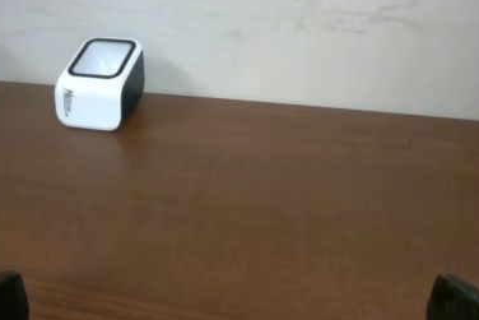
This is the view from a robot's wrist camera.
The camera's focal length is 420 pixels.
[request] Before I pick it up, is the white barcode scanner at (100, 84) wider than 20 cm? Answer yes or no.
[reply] No
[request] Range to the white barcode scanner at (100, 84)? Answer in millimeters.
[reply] Around 514 mm.
